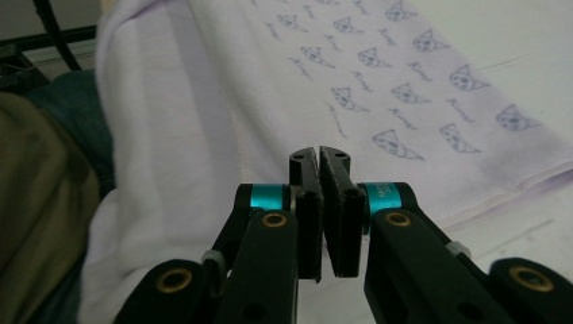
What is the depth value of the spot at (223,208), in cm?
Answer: Approximately 18.8 cm.
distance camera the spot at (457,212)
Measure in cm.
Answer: Approximately 19.0 cm.
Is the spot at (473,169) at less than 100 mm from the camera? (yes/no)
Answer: No.
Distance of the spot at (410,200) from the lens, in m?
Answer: Approximately 0.082 m.
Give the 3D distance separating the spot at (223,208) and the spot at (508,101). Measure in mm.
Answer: Approximately 243 mm.
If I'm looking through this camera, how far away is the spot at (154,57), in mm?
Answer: Approximately 263 mm.
